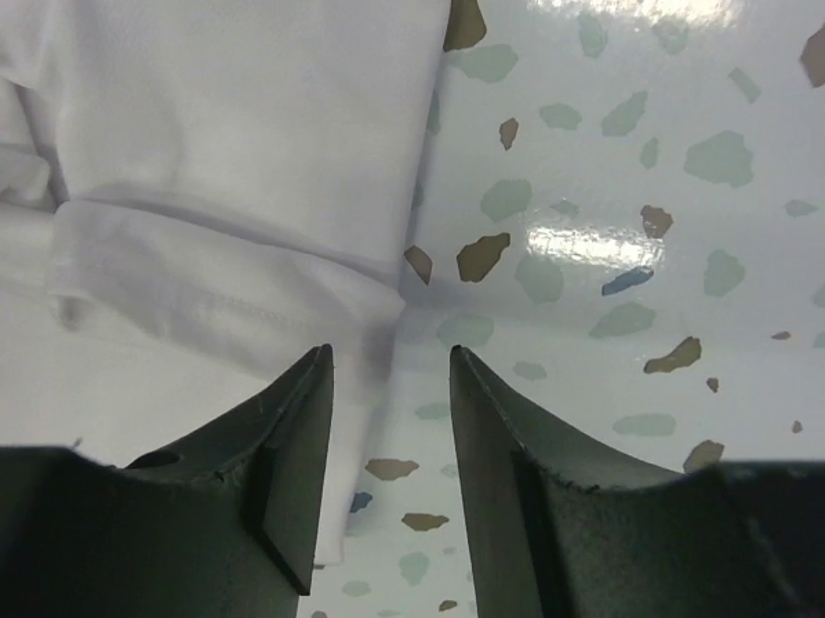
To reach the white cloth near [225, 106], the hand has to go left.
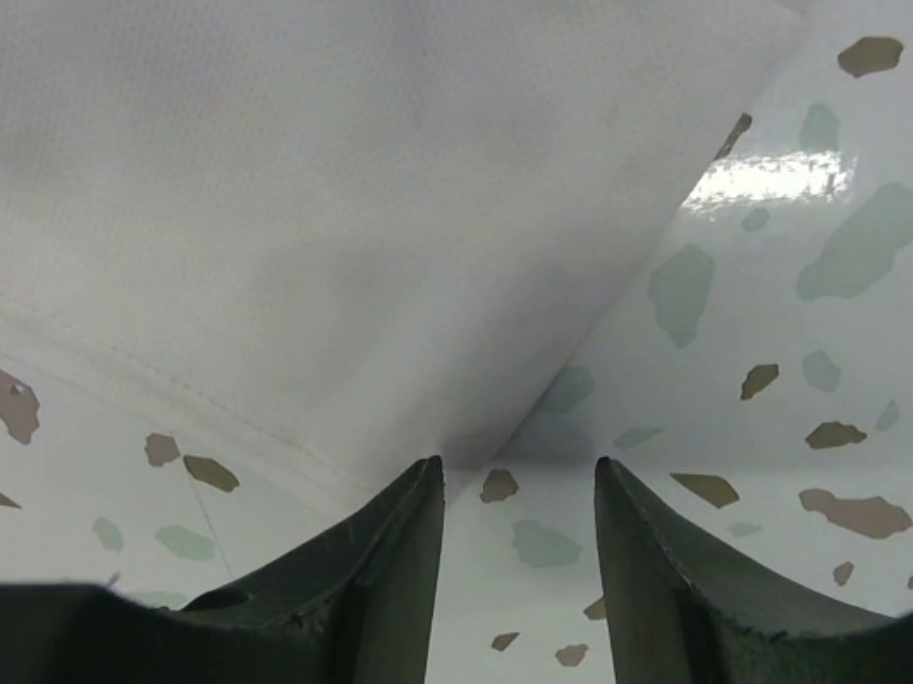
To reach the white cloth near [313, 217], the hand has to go left.
